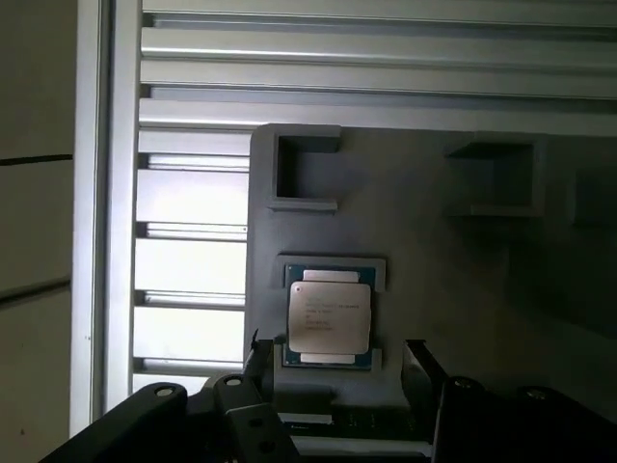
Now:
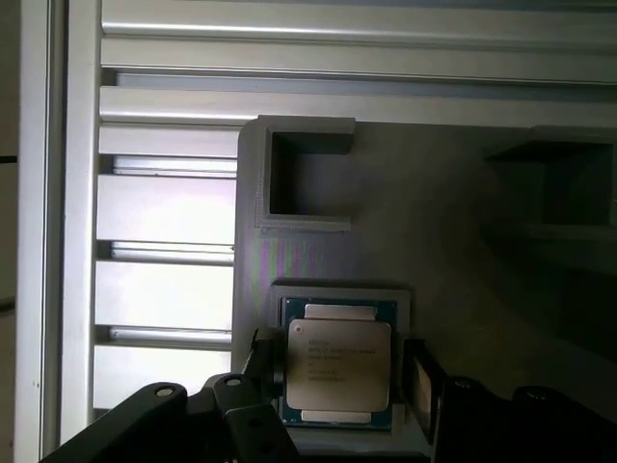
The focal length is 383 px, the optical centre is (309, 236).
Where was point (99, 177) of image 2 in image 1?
[138, 171]
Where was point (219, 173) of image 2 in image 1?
[235, 167]
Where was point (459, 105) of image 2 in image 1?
[426, 113]
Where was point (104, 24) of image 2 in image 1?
[143, 49]
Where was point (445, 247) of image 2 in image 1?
[415, 226]
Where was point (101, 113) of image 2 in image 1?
[140, 120]
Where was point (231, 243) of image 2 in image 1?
[245, 224]
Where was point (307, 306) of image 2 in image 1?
[305, 271]
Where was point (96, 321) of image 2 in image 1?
[135, 287]
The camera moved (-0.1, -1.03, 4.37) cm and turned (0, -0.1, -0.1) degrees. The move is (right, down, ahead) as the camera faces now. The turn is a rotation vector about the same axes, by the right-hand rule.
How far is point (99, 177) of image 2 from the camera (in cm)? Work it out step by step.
In image 1: (138, 171)
Lens distortion: small
Corrected for the turn = (138, 171) rotated by (0, 0.1, 0.1) degrees = (139, 171)
Shift in x = 139 - 99 = 40 px
Pixels from centre = 139 - 309 = -170 px
Depth = (focal length * move right - pixels from centre * move ahead) / shift = (383 * (-0.1) - (-170) * 4.37) / 40 = (-38.3 - (-742.9)) / 40 = 704.6 / 40 = 17.6 cm
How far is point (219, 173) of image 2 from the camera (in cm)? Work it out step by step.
In image 1: (235, 167)
Lens distortion: small
Corrected for the turn = (235, 167) rotated by (0, 0.1, 0.1) degrees = (236, 167)
Shift in x = 236 - 219 = 17 px
Pixels from centre = 236 - 309 = -73 px
Depth = (focal length * move right - pixels from centre * move ahead) / shift = (383 * (-0.1) - (-73) * 4.37) / 17 = (-38.3 - (-319.01)) / 17 = 280.71 / 17 = 16.5 cm
